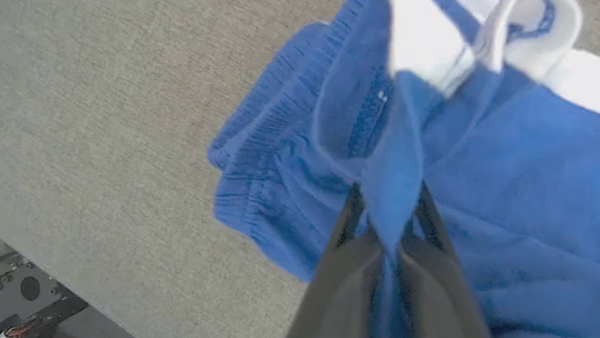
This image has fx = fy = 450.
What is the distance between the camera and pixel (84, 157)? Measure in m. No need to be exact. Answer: about 0.24 m
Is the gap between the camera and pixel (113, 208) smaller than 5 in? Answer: no
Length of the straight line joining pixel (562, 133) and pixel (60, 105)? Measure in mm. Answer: about 232 mm
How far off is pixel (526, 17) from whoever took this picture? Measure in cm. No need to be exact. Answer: about 16 cm
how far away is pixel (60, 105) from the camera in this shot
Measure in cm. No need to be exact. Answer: about 24 cm
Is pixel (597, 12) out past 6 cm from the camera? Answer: yes
